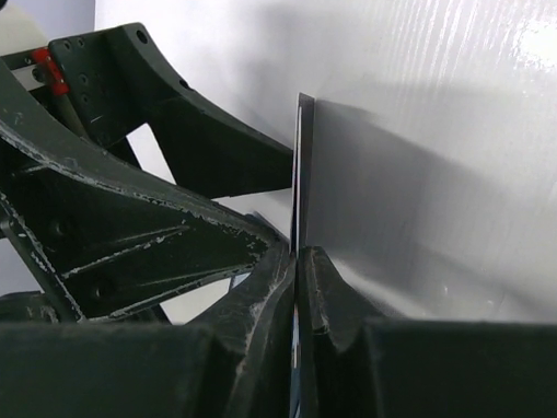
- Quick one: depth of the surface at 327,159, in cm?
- The camera is 21.2 cm from the surface at 327,159.
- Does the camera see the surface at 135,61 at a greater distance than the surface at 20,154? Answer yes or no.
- yes
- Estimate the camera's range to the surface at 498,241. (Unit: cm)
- The depth is 14.8 cm.
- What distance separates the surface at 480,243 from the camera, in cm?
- I'd say 15.3 cm.
